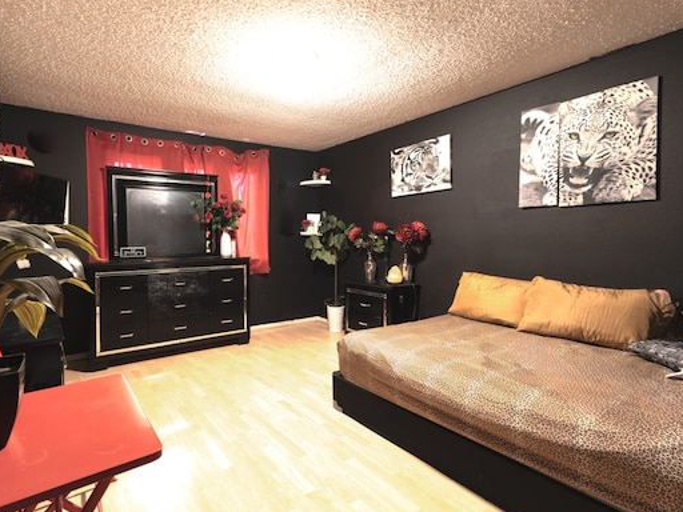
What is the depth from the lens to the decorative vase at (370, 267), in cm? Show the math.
Edge pixels: (370, 250), (370, 283)
Real size across the view: about 39.1 cm
Size in the image = 283 - 250 = 33 px
Focal length: about 340 px
Depth = focal length * real size / size in the image = 340 * 39.1 / 33 = 402.8 cm
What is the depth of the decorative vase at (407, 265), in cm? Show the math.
Edge pixels: (407, 252), (407, 282)
Real size across the view: about 33.8 cm
Size in the image = 282 - 252 = 30 px
Depth = focal length * real size / size in the image = 340 * 33.8 / 30 = 383.1 cm
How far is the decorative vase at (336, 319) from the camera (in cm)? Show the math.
Edge pixels: (335, 305), (335, 333)
Real size across the view: about 37.3 cm
Size in the image = 333 - 305 = 28 px
Depth = focal length * real size / size in the image = 340 * 37.3 / 28 = 452.9 cm
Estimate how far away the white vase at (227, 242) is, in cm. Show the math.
Edge pixels: (227, 230), (227, 258)
Real size across the view: about 33.1 cm
Size in the image = 258 - 230 = 28 px
Depth = focal length * real size / size in the image = 340 * 33.1 / 28 = 401.9 cm
